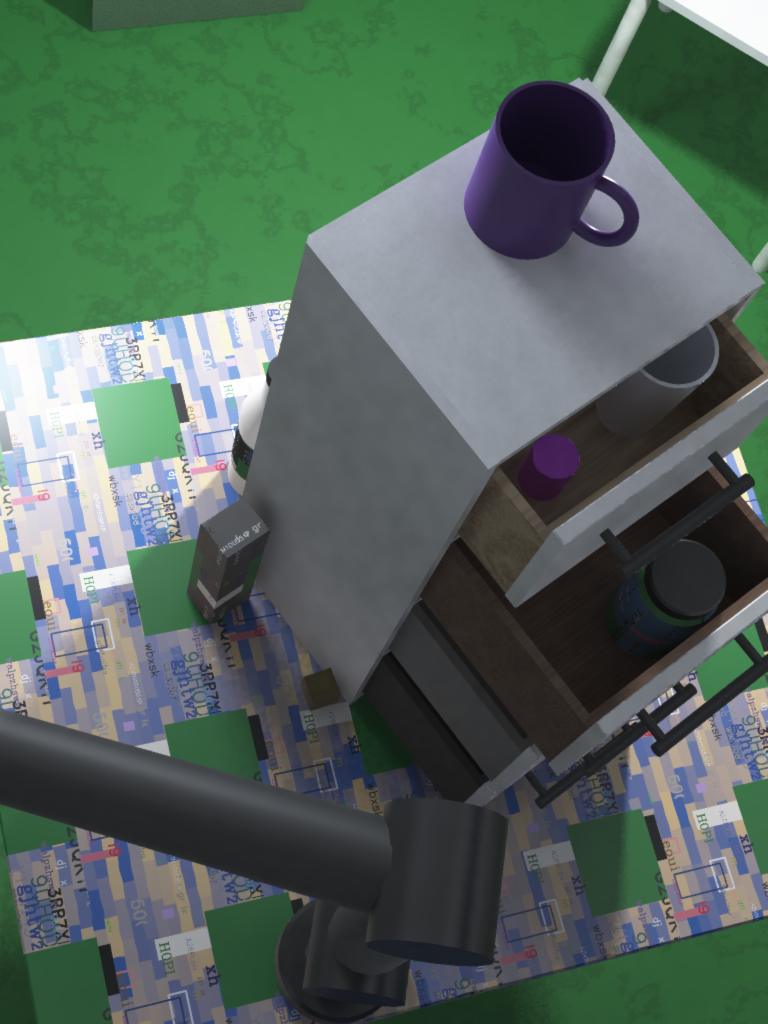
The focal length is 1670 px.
Find which of the mug at (549, 149) and the block at (320, 689) lies farther from the camera.
Options: the block | the mug
Answer: the block
Report the depth value at the cylinder at (548, 467).
Options: 2.14 m | 3.87 m | 1.18 m
Answer: 1.18 m
How far into the scene is the box at (227, 559), counting from the camera?
Options: 0.92 m | 2.21 m | 1.43 m
Answer: 1.43 m
How long would a straight line from the mug at (549, 149) to the cylinder at (548, 467) be?
Options: 0.35 m | 0.22 m
Answer: 0.22 m
Is the surface at (590, 423) out past 0.93 m from the camera?
Options: Yes | No
Answer: Yes
